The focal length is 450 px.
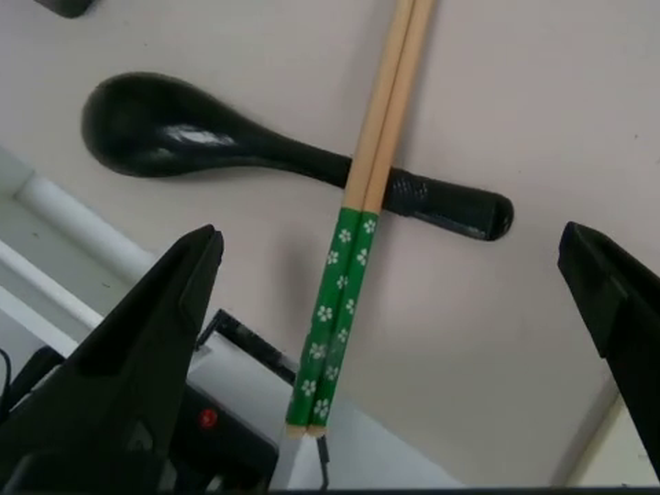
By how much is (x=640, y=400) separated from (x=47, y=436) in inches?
3.94

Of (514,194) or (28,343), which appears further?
(28,343)

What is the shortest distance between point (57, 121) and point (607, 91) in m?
0.200

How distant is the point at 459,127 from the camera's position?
0.521ft

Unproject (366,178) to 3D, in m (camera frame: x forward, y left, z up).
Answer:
(0.147, -0.012, 0.022)

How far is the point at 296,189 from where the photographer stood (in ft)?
0.527

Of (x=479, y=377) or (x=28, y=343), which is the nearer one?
(x=479, y=377)

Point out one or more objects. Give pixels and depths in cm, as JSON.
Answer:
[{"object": "black spoon", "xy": [198, 138], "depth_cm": 15.7}]

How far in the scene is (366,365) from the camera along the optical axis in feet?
0.537

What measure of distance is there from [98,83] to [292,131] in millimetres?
71

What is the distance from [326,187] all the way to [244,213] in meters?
0.031

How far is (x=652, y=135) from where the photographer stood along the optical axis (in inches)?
6.17

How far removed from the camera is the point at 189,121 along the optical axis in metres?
0.157

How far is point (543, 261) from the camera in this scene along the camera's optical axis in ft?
0.517

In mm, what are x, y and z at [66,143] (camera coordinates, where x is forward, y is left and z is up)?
(172, 96, 38)

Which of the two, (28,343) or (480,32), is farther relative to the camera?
(28,343)

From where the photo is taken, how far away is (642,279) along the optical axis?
8.9 cm

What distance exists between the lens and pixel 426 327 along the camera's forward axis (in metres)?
0.160
